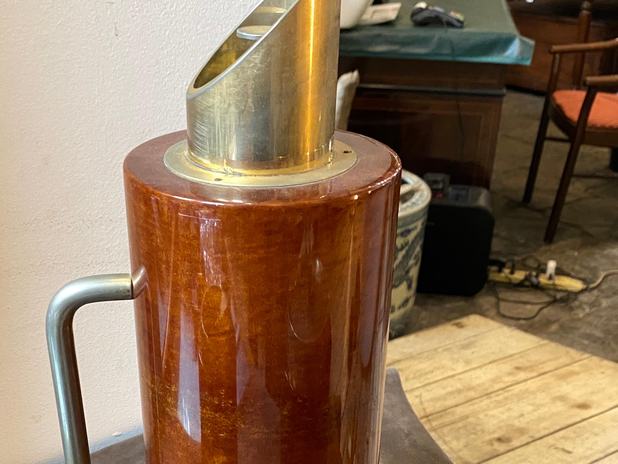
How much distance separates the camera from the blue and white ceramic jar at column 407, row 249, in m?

Somewhere near 2.64 m.

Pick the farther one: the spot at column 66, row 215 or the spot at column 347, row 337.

The spot at column 66, row 215 sits farther back.

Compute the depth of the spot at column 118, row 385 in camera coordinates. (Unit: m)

1.70 m or so.

